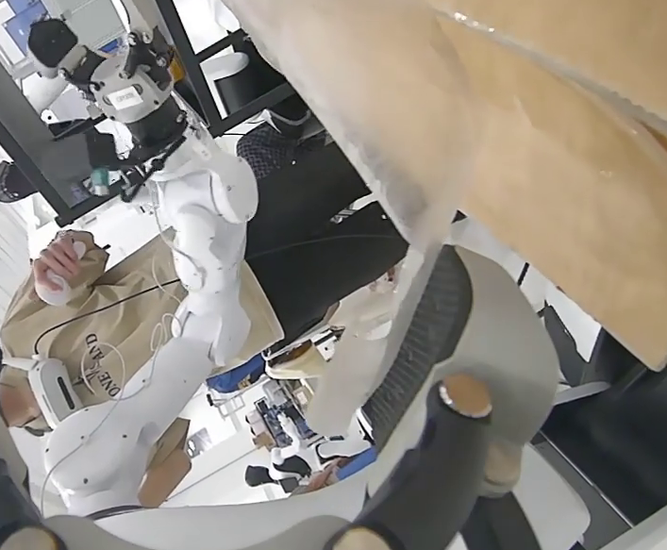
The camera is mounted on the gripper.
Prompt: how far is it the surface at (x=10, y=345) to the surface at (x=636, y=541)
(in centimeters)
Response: Approx. 98 centimeters.

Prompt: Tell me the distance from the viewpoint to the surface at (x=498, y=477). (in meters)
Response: Approx. 0.09 meters.

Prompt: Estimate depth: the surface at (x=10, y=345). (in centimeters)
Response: Approx. 79 centimeters.

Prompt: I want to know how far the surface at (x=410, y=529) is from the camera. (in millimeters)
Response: Approx. 71 millimeters.

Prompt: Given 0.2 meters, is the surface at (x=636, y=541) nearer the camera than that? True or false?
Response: False.

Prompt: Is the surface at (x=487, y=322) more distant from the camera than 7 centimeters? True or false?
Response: True.

